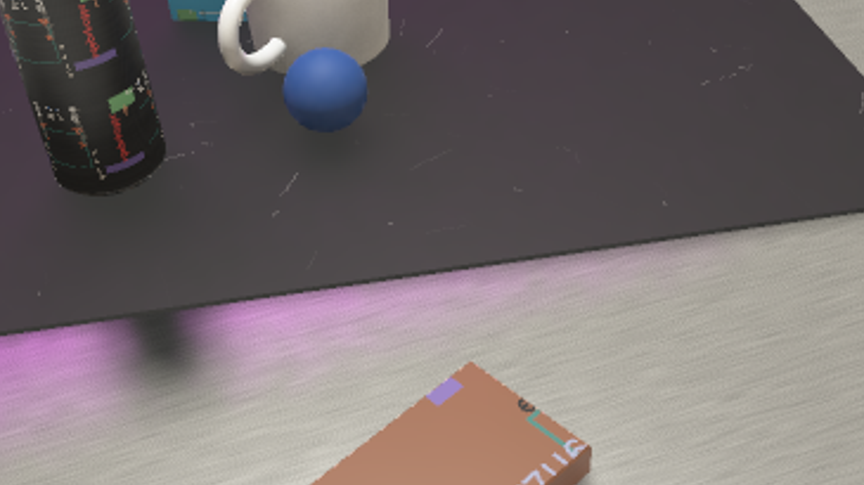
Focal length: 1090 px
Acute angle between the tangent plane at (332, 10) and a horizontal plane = 89°
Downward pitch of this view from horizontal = 41°
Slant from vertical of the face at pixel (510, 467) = 90°
